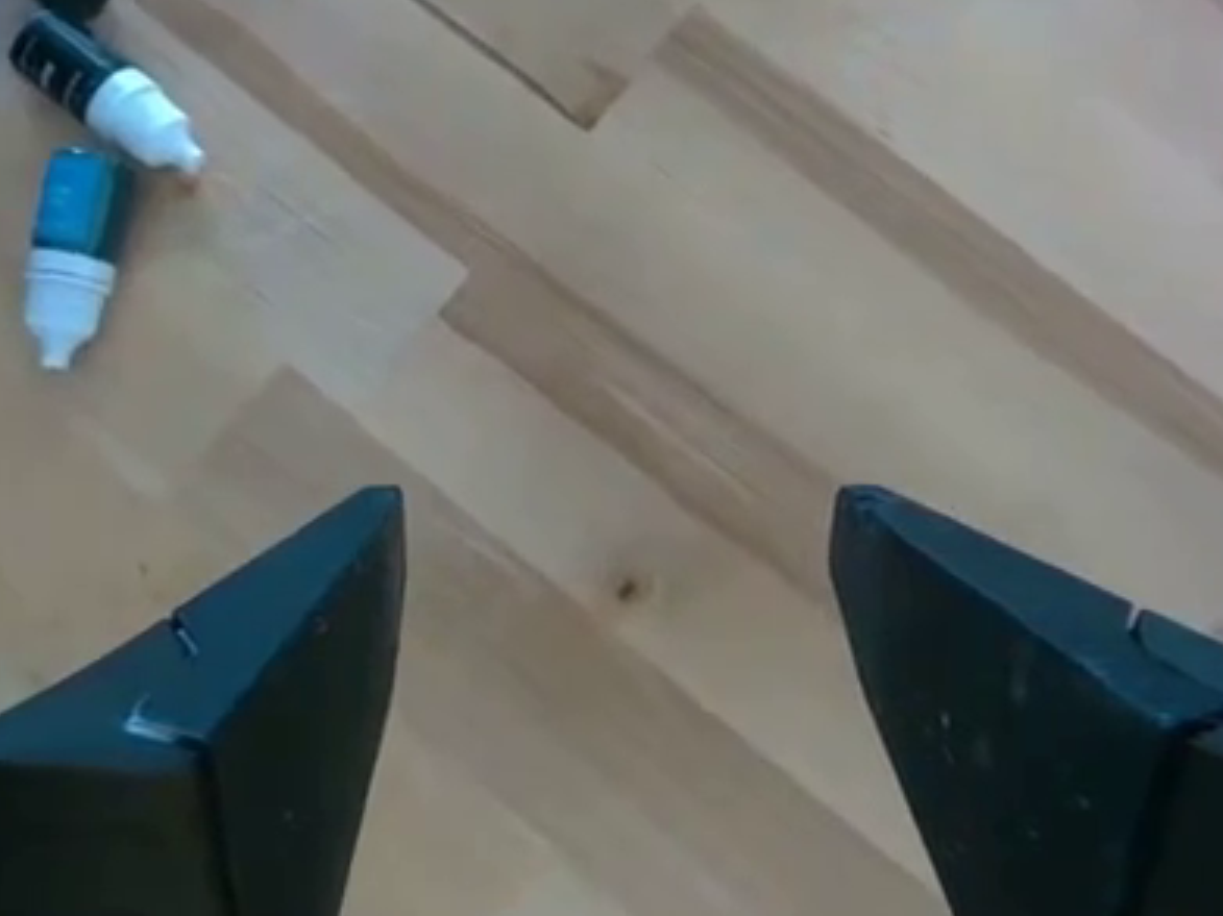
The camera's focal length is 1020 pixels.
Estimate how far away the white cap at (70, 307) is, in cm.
22.3
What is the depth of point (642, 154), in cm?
24.5
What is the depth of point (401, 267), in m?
0.239
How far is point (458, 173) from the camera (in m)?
0.243
